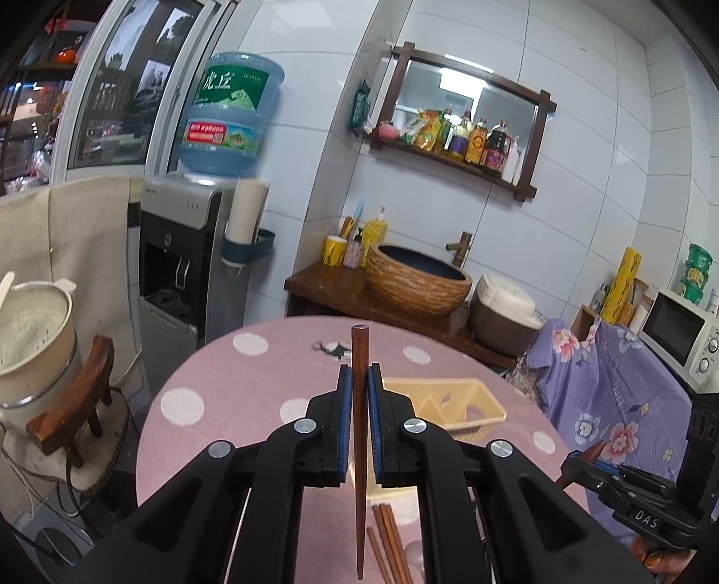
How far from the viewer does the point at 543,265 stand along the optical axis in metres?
1.085

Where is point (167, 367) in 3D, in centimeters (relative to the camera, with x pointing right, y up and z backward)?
(-69.2, -26.3, -80.1)

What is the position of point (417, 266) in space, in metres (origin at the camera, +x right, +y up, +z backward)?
(0.231, 0.103, -1.097)

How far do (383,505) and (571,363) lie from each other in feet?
2.606

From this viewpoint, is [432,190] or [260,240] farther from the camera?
[432,190]

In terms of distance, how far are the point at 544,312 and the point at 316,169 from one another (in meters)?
1.193

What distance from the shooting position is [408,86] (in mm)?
982

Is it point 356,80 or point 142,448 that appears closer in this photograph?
point 142,448

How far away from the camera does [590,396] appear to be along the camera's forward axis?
0.730 meters

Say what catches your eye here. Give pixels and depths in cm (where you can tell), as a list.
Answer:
- brown chopstick (358, 433)
- holder (450, 406): 31.9 cm

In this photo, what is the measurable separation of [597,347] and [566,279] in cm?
37.1

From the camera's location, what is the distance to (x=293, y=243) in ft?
2.903

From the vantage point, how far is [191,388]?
35.1 cm

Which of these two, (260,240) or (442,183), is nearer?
(260,240)

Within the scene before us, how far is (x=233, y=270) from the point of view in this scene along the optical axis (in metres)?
0.739

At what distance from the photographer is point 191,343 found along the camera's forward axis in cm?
73.3

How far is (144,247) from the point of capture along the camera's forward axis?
681 mm

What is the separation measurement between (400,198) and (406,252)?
0.251 meters
